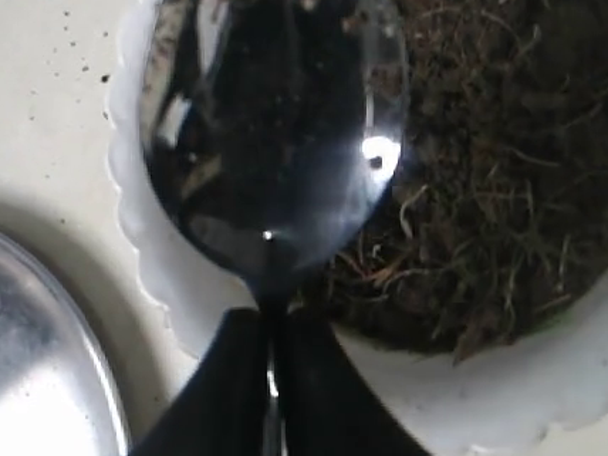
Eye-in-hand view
Operator: Roughly how far is the soil at column 522, row 151 from the spoon at column 276, row 139 in the actual scene?
A) 1.7 cm
B) 0.9 cm
C) 6.3 cm
D) 3.3 cm
Robot: C)
Operator: Could you estimate how far the spoon at column 276, row 139 is from the camera?
A) 5.3 cm
B) 10.1 cm
C) 1.4 cm
D) 2.7 cm
Robot: B)
Operator: Estimate the distance between the camera and the soil at column 522, row 151.
A) 14.3 cm
B) 24.1 cm
Robot: A)
Operator: If I'm looking through this camera, how far away is the spot at column 365, row 435?
A) 4.6 cm
B) 8.1 cm
Robot: B)
